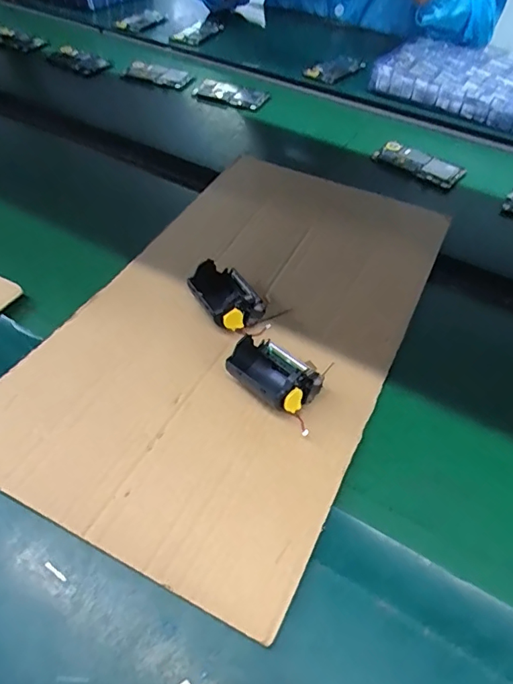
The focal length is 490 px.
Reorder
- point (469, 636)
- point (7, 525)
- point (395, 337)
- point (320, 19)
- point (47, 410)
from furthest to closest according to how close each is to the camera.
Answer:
1. point (320, 19)
2. point (395, 337)
3. point (47, 410)
4. point (7, 525)
5. point (469, 636)

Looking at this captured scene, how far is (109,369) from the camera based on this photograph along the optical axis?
0.43 m

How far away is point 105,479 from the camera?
0.37m

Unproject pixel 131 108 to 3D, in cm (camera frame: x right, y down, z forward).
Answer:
(-19.9, -37.3, 78.4)

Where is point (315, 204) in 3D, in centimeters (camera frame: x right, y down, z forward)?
(7.0, -16.3, 58.2)

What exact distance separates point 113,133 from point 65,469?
56.5 centimetres

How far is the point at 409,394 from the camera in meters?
0.45

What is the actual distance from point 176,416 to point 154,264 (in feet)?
0.62

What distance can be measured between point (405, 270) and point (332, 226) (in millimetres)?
97

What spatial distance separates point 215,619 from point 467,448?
0.25 meters

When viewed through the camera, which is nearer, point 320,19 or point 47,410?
point 47,410

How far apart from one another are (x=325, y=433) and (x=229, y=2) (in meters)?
0.94

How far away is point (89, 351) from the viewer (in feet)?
1.46

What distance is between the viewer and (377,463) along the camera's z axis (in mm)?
397

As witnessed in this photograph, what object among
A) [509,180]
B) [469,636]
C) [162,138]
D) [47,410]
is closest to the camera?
[469,636]

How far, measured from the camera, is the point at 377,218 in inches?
22.34

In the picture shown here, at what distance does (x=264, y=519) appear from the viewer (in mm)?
350

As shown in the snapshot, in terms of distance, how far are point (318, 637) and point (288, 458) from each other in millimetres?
122

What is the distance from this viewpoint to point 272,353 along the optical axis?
1.449 ft

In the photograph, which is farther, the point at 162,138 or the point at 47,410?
the point at 162,138

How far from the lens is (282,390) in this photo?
0.39m

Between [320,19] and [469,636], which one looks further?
[320,19]

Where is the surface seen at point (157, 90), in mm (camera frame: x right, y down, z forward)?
(-158, -402, 784)
